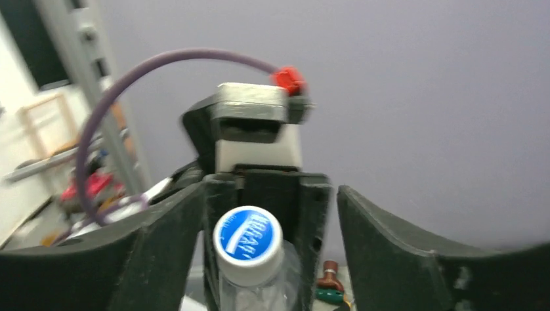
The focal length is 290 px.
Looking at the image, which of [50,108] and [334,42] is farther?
[50,108]

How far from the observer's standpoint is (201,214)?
0.133 metres

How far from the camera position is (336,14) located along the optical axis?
52.5 cm

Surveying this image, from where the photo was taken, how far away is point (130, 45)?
569mm

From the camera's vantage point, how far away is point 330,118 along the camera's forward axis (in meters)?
0.604

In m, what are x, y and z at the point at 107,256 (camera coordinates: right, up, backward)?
(-0.038, -0.023, -0.065)

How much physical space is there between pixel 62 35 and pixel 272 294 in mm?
578

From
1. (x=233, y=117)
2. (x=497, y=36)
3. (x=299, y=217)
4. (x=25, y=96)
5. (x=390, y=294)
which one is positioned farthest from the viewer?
(x=25, y=96)

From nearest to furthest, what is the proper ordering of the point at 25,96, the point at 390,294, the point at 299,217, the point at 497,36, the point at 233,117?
the point at 390,294
the point at 233,117
the point at 299,217
the point at 497,36
the point at 25,96

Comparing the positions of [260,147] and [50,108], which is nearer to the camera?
[260,147]

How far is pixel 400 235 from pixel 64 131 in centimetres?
320.0

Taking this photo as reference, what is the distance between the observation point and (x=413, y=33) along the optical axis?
1.733 feet

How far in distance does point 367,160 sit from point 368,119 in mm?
98

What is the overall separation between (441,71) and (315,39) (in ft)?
0.848

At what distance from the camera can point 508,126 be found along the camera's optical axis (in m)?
0.593

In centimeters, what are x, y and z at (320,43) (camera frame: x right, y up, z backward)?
(8.8, 21.6, -54.6)

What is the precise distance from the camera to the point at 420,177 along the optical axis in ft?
2.142

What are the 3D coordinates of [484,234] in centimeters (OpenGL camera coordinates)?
(54.0, -20.4, -71.5)

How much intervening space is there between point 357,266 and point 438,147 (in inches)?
24.56

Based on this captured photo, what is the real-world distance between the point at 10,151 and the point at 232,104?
9.359 feet

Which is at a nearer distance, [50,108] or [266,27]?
[266,27]

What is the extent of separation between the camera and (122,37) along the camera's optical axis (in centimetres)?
56.5

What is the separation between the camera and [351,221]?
4.11 inches
